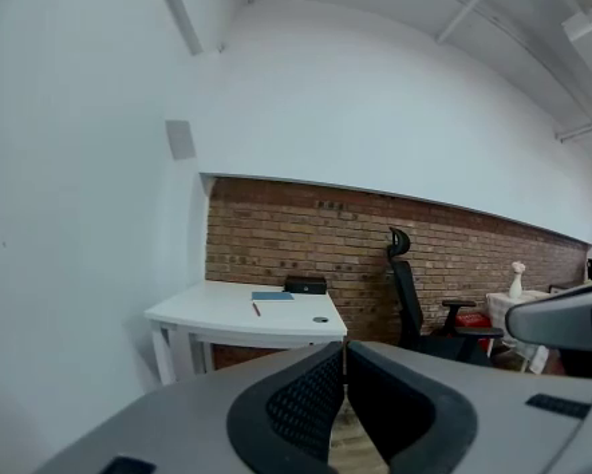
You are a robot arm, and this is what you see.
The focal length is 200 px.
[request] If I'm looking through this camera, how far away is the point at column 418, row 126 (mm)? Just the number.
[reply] 1164
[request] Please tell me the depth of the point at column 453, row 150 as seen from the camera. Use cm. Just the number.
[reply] 116.3
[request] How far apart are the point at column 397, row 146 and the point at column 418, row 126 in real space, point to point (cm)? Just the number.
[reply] 26.7
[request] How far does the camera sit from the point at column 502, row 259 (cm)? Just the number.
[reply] 130.0
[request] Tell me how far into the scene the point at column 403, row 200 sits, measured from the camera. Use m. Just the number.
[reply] 1.319
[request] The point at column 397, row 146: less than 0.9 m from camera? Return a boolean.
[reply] false
